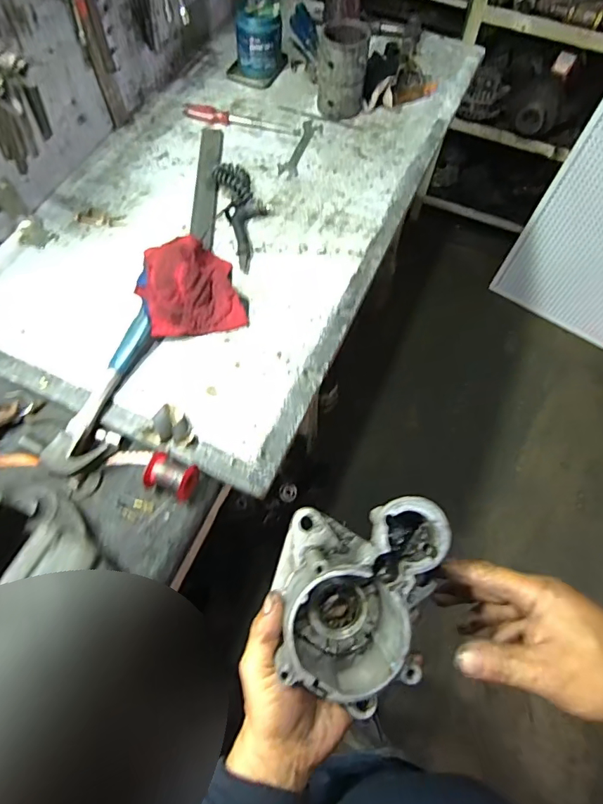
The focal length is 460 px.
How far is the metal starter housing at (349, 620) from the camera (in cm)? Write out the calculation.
Edges: (370, 512), (370, 718)
Actual size across the line of sight ≈ 16.2 cm
Apparent size = 718 − 512 = 206 px
Depth = focal length × actual size / apparent size = 460 × 16.2 / 206 = 36.2 cm
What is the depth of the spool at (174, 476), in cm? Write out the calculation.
Edges: (145, 466), (196, 487)
Actual size across the line of sight ≈ 7.3 cm
Apparent size = √((196 − 145)² + (487 − 466)²) = 55 px
Depth = focal length × actual size / apparent size = 460 × 7.3 / 55 = 61.1 cm
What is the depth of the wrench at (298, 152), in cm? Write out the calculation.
Edges: (311, 120), (280, 175)
Actual size across the line of sight ≈ 12.1 cm
Apparent size = √((311 − 280)² + (175 − 120)²) = 63 px
Depth = focal length × actual size / apparent size = 460 × 12.1 / 63 = 88.3 cm
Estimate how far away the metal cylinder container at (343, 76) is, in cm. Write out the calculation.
Edges: (345, 19), (337, 121)
Actual size across the line of sight ≈ 19.4 cm
Apparent size = √((345 − 337)² + (121 − 19)²) = 102 px
Depth = focal length × actual size / apparent size = 460 × 19.4 / 102 = 87.5 cm
